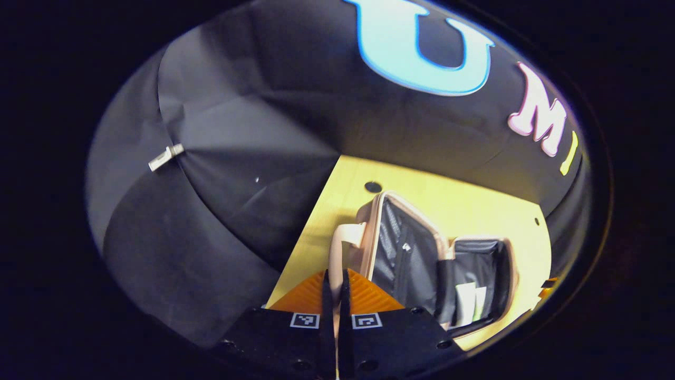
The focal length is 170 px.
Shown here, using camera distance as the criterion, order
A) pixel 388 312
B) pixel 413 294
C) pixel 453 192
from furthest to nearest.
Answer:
pixel 453 192 > pixel 413 294 > pixel 388 312

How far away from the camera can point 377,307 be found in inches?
3.05

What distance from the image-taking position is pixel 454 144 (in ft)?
1.210

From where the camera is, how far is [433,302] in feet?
0.727

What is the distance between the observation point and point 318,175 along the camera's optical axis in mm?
589

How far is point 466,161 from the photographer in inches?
15.85

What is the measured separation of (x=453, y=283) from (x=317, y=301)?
1.058 ft

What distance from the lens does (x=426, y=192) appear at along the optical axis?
1.598ft

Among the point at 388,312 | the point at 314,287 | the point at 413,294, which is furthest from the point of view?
the point at 413,294

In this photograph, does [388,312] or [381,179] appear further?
[381,179]

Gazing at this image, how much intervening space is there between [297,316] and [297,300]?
0.023 meters

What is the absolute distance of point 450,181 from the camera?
1.685 ft

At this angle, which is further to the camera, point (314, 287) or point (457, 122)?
point (457, 122)

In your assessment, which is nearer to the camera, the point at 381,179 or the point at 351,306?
the point at 351,306

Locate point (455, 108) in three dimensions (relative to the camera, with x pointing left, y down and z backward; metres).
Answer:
(-0.279, -0.223, -0.278)

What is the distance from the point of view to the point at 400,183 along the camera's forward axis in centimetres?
50.5

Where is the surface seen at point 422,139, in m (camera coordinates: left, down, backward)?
(-0.233, -0.165, -0.397)

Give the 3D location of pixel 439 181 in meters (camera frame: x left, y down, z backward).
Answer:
(-0.358, -0.044, -0.515)

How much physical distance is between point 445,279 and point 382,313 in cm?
29.7

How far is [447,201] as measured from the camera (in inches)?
18.33

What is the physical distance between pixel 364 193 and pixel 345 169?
0.374ft

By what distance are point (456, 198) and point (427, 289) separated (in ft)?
1.224

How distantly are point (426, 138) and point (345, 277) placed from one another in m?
0.431
